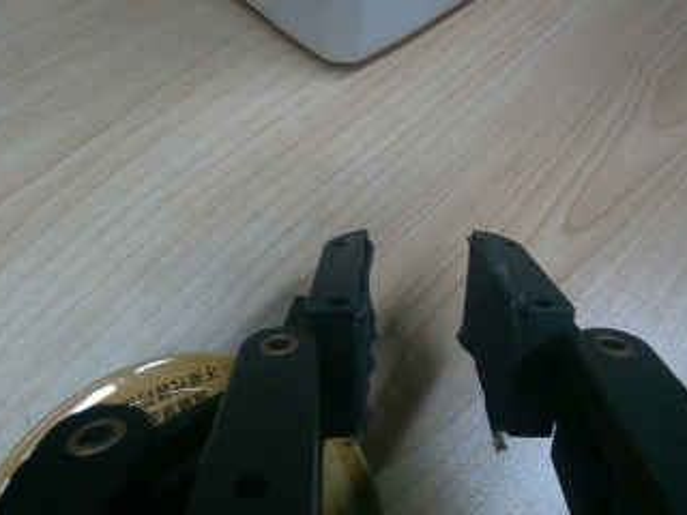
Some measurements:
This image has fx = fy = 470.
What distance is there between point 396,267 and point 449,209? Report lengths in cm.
2.5 cm
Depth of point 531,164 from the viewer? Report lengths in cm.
14.4 cm
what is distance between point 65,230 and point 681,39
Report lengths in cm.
22.6 cm
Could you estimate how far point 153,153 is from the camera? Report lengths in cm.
14.2 cm
